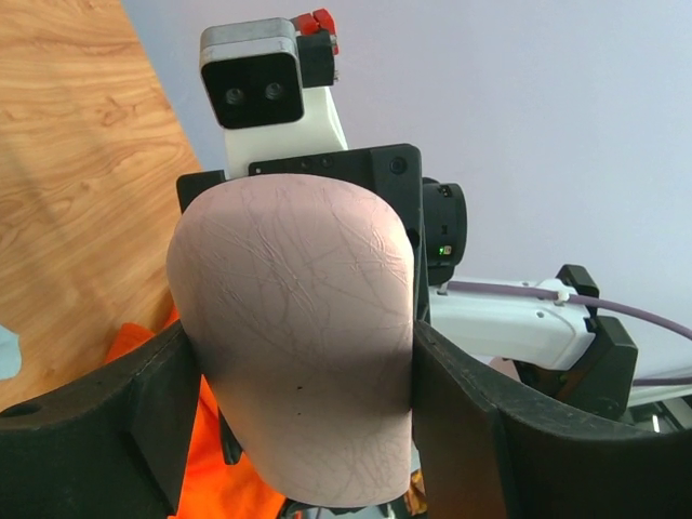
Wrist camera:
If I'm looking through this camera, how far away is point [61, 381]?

13.0 inches

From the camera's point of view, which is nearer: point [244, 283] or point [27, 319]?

Point [244, 283]

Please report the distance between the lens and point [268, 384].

4.8 inches

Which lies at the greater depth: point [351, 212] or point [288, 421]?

Point [288, 421]

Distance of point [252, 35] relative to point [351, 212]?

5.0 inches

